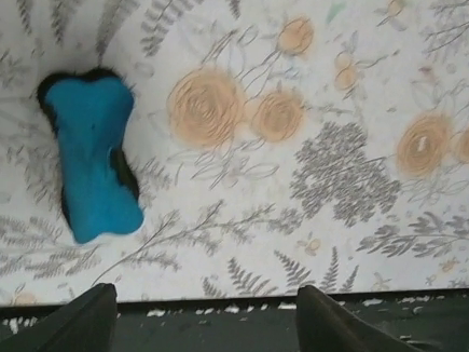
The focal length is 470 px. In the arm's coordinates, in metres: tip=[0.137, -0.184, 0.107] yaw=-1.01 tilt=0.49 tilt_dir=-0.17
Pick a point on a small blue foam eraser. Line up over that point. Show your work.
Small blue foam eraser: at (85, 100)
Going straight down, the gripper lands at: (140, 180)
Offset right in the image: about -0.023 m
Offset up in the image: about 0.045 m
Image right, in the arm's axes = (cos(yaw), sin(yaw)) = (cos(-1.01), sin(-1.01)) = (0.532, -0.847)
Image up, in the arm's axes = (-sin(yaw), cos(yaw)) = (0.847, 0.532)
Move = offset right * image right + offset up * image up = -0.023 * (0.532, -0.847) + 0.045 * (0.847, 0.532) = (0.026, 0.043) m
Target = tip + move = (0.137, -0.184) + (0.026, 0.043) = (0.163, -0.141) m
Distance to move = sqrt(0.026^2 + 0.043^2) = 0.050 m
Lined up before moving (within 0.02 m)? 0.050 >= 0.02, so no
